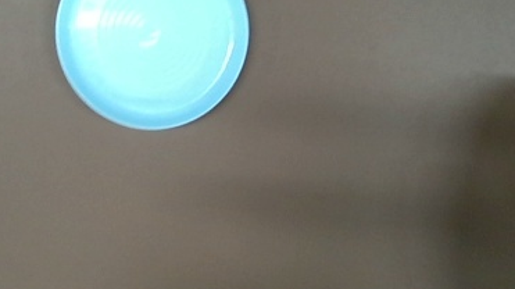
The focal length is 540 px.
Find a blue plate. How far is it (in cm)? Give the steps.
Position in the image: (150, 14)
Edges: (56, 31), (247, 31)
Size in the image = 247 − 56 = 191 px
Actual size ≈ 18.5 cm
Distance = focal length × actual size ÷ size in the image = 540 × 18.5 ÷ 191 = 52.3 cm
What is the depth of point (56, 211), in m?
0.564
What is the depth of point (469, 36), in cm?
53.4
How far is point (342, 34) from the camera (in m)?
0.535
